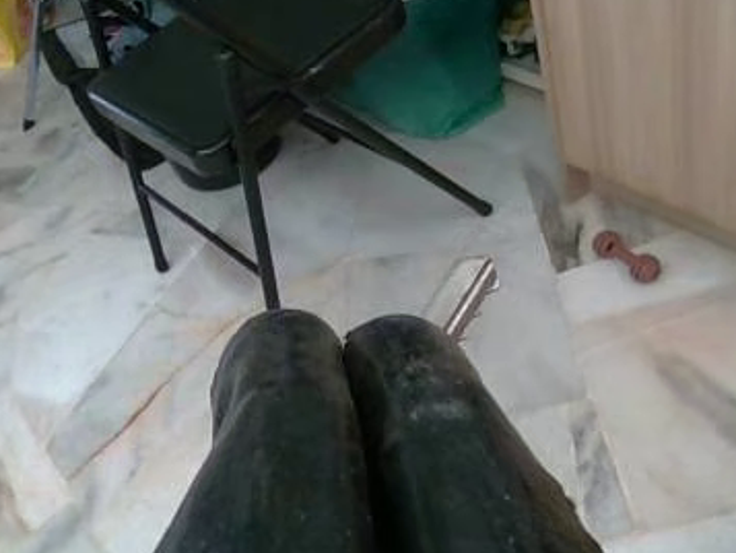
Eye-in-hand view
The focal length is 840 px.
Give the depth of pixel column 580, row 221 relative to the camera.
1.352 metres.
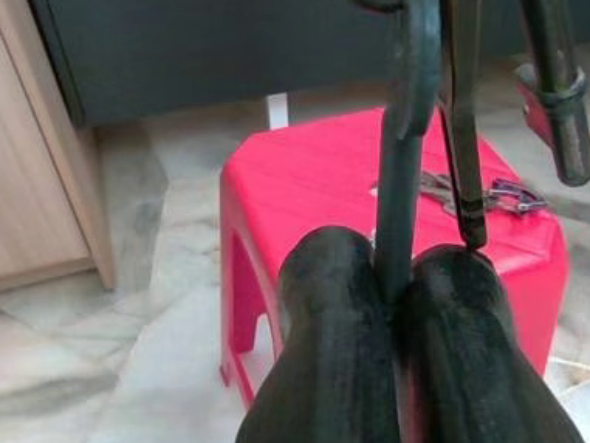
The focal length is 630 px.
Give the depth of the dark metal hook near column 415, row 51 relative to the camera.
0.076 metres.
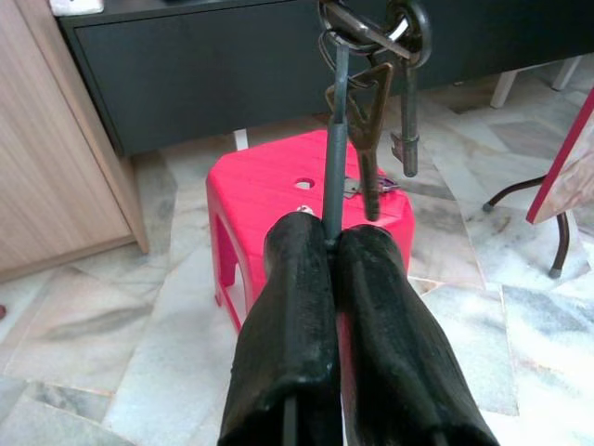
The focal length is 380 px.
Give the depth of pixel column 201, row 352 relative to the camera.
0.883 metres.
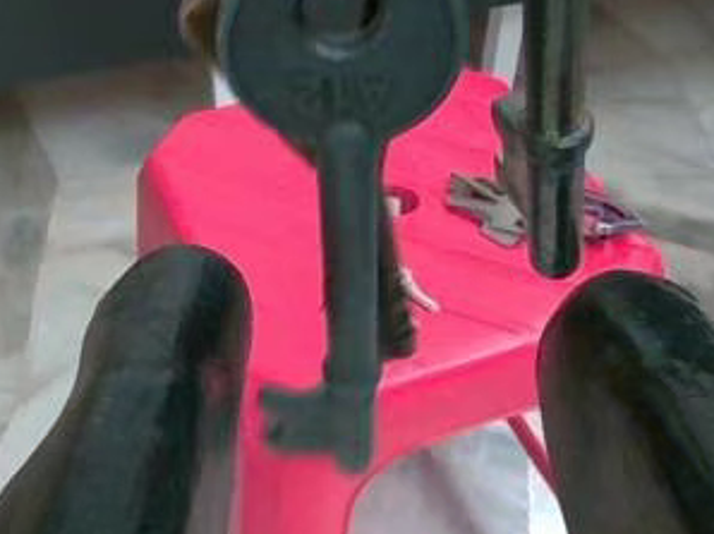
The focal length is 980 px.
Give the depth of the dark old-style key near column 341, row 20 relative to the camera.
0.110 metres.
